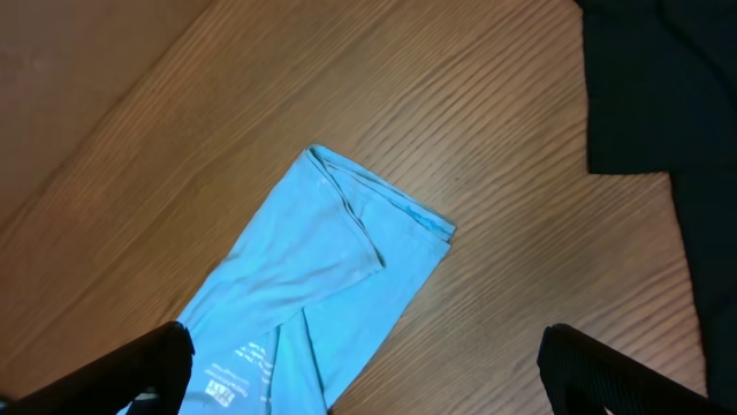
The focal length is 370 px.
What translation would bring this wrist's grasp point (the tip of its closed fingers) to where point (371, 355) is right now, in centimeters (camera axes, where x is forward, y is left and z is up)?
(30.8, -0.7, -12.7)

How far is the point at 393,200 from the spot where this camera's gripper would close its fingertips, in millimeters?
307

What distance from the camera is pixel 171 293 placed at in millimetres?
470

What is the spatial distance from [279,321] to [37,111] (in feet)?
1.214

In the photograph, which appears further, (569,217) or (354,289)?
(354,289)

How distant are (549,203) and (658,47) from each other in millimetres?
165

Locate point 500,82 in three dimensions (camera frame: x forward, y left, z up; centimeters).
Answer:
(37.1, -13.5, 12.3)

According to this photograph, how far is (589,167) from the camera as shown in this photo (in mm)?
350

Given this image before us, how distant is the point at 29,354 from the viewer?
1.742ft

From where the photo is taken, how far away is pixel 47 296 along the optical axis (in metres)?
0.523

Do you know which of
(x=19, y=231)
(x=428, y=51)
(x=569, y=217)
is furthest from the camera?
(x=19, y=231)

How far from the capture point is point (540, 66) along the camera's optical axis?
36.1cm

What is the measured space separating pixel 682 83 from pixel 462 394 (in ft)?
1.164

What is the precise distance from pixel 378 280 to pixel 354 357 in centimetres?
9.1

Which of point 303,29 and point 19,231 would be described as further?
point 19,231

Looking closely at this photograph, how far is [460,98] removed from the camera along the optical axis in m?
0.380

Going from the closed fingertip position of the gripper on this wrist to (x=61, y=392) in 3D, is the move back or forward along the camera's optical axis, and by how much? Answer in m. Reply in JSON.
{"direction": "back", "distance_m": 0.035}

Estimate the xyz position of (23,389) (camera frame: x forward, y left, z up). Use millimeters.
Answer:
(533, 490, -263)

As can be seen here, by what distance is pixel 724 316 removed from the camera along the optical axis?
0.320m

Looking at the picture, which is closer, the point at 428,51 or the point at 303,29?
the point at 428,51

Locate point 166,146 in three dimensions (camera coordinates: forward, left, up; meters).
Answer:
(0.473, 0.253, 0.075)

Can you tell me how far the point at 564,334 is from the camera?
0.278 ft

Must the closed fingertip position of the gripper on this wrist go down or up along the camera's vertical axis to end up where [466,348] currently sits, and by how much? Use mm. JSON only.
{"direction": "down", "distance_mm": 110}

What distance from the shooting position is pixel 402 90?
1.298 ft

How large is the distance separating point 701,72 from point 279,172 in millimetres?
415

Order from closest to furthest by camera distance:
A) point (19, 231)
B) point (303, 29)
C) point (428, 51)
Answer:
point (428, 51) < point (303, 29) < point (19, 231)

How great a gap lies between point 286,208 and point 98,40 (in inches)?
10.82
